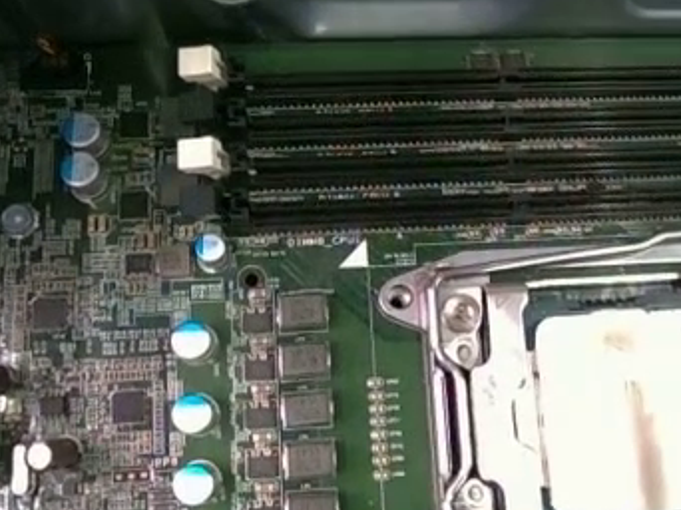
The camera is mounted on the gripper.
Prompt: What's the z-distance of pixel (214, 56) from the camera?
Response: ~6.6 inches.

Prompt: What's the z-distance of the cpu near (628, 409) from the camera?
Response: ~6.5 inches.

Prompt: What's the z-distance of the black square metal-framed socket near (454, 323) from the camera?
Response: ~6.7 inches.

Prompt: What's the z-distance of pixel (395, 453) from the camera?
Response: ~6.7 inches.

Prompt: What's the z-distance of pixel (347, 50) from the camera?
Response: ~7.5 inches.

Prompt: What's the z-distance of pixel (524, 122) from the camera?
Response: ~7.3 inches.

